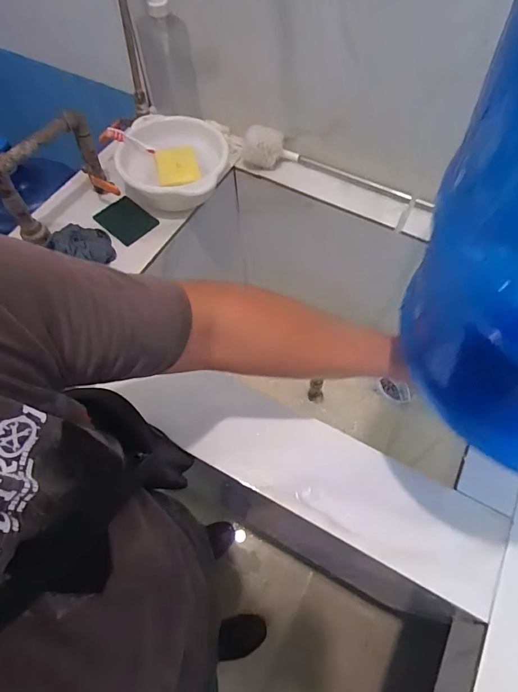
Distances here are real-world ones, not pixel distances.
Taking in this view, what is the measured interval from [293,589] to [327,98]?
1.337m

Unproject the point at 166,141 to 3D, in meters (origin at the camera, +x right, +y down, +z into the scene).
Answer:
(-0.180, -0.398, 0.790)

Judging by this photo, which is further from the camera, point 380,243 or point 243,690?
point 243,690

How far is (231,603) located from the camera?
127.4cm

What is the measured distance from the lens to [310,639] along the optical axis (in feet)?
4.001

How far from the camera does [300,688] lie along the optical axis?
1.155m

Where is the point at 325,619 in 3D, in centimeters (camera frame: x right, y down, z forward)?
(20.2, 83.4, 123.9)

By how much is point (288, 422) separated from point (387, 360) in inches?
7.89

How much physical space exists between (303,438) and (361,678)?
39.52 inches

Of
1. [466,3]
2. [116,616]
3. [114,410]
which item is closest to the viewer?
[116,616]

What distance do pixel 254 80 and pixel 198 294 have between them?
1.730 feet

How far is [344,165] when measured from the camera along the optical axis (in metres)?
0.816

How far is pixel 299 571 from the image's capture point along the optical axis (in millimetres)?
1310

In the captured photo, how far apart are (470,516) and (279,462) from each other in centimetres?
26.0

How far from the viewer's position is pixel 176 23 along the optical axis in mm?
700

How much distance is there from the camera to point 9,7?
0.898m

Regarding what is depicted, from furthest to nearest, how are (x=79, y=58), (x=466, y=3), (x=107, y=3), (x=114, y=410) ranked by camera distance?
(x=79, y=58), (x=107, y=3), (x=466, y=3), (x=114, y=410)

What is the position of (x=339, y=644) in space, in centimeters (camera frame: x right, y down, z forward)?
(23.6, 88.0, 119.6)

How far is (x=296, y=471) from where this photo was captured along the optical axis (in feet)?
1.808

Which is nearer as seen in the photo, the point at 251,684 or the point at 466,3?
the point at 466,3

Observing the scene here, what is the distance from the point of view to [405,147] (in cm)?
75.0

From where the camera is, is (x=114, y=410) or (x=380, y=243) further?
(x=380, y=243)

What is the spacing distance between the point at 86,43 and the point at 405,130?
0.668 meters
